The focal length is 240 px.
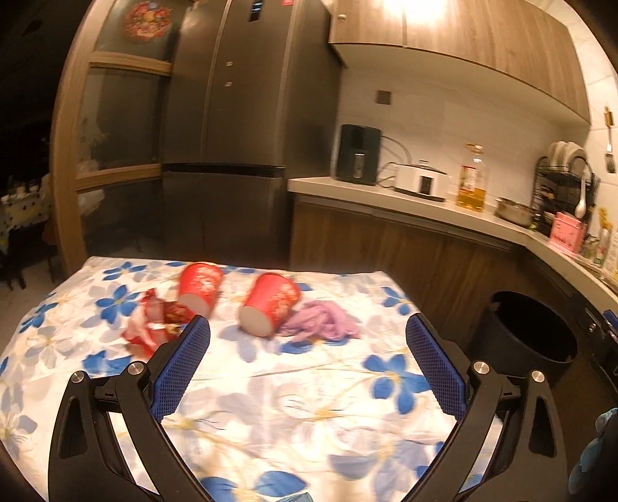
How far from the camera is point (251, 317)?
0.292 m

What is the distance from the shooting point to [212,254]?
1.043 metres

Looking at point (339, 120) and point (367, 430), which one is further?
point (339, 120)

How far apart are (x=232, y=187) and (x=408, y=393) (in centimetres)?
88.4

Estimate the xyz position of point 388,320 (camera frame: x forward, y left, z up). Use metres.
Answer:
(0.394, -0.144, -0.119)

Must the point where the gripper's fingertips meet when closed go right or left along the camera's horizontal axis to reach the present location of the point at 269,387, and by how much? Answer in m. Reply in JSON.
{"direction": "left", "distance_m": 0.041}

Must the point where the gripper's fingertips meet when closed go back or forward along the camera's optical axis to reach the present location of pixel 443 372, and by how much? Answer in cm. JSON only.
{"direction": "back", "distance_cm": 6.2}

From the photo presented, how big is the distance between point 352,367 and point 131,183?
1.270 m

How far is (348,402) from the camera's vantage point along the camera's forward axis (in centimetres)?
21.8

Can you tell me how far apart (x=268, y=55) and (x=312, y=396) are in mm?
996

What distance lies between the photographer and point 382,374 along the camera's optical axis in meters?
0.263

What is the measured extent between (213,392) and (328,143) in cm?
129.0

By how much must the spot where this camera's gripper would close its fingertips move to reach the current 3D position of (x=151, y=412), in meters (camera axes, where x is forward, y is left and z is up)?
(-0.086, 0.044, -0.010)

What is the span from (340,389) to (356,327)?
0.455 feet

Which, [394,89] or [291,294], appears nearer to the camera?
[291,294]

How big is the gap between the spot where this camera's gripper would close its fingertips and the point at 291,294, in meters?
0.208

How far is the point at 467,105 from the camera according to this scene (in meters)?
0.955

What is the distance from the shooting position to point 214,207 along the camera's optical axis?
0.951 metres

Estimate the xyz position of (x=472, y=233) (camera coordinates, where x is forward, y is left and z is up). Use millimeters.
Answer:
(727, -608, 71)

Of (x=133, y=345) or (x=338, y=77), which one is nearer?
(x=133, y=345)

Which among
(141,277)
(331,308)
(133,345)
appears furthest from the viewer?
(141,277)

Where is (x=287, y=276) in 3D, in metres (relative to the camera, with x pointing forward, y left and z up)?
(0.508, 0.042, -0.051)

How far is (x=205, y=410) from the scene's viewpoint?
0.186 m

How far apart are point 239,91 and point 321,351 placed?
913 mm

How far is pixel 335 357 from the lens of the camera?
28.2cm

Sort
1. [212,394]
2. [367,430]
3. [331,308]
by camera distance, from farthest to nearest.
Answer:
[331,308] → [212,394] → [367,430]

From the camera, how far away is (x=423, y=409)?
0.208m
